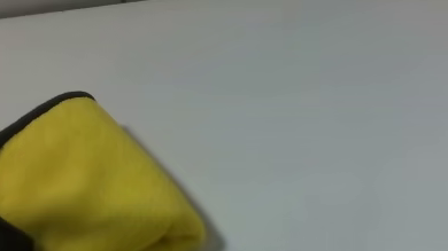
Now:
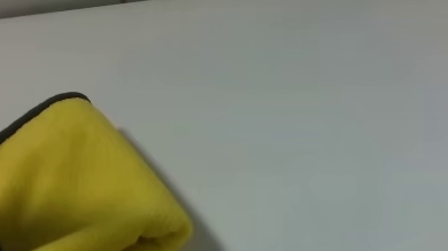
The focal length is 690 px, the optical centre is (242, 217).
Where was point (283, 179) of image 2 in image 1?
[287, 177]
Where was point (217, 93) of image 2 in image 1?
[220, 92]
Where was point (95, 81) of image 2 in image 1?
[97, 81]
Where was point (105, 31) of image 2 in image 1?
[105, 30]
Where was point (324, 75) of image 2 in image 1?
[327, 73]
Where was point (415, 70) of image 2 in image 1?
[417, 69]
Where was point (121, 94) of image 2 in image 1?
[123, 93]
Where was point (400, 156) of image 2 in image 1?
[404, 154]
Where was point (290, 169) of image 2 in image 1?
[294, 167]
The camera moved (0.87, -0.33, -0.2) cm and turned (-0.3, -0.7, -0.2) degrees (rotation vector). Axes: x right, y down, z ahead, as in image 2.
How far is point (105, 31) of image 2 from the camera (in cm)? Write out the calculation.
Same point in image 1: (105, 30)
Lens distortion: small
Without the rotation = (105, 30) rotated by (0.3, 0.7, 0.2) degrees = (114, 26)
Disparity in x = 114 - 105 = 9 px, too small to triangulate
Estimated depth ≈ 61.5 cm
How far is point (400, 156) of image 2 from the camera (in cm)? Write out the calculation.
Same point in image 1: (404, 154)
Lens distortion: small
Without the rotation = (404, 154) rotated by (0.3, 0.7, 0.2) degrees = (413, 151)
Disparity in x = 413 - 400 = 13 px
Pixels from centre = 413 - 242 = 171 px
Depth = (focal length × move right - pixels from centre × move ahead) / disparity = (690 × 0.87 - 171 × (-0.2)) / 13 = (600.3 - (-34.2)) / 13 = 634.5 / 13 = 48.8 cm
